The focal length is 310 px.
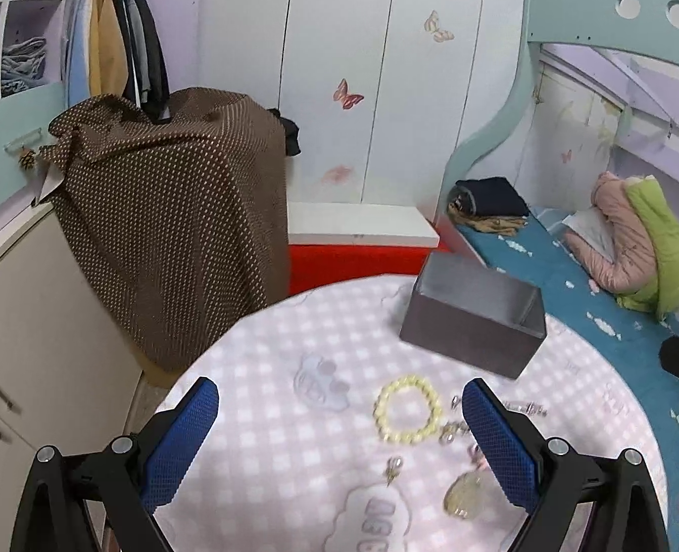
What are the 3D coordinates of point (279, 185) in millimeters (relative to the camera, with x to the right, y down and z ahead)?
(-179, -271, 893)

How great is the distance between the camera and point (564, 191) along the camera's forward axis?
4.563 feet

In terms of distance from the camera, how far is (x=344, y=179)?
4.392ft

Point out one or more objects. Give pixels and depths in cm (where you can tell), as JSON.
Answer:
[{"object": "round pale green pendant", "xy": [464, 494], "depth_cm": 17.9}, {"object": "round table", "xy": [264, 423], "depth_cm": 23.2}, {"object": "pale yellow bead bracelet", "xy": [408, 416]}, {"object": "box", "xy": [468, 330], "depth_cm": 27.7}]

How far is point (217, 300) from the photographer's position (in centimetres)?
63.7

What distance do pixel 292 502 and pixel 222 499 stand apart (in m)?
0.05

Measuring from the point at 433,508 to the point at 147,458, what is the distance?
21.3 cm

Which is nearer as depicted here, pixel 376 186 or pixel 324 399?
pixel 324 399

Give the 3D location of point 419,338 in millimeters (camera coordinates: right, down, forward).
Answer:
(83, 64, 309)

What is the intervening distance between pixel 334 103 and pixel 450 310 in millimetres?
1139

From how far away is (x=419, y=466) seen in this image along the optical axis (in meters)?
0.21

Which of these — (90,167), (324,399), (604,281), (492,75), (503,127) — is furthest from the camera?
(503,127)

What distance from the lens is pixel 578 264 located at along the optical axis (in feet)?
3.62

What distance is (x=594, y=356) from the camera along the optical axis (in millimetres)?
308

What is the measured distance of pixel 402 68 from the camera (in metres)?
1.05

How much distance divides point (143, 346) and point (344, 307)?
0.75 meters

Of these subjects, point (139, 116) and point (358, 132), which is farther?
point (358, 132)

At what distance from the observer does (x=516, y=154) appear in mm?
1282
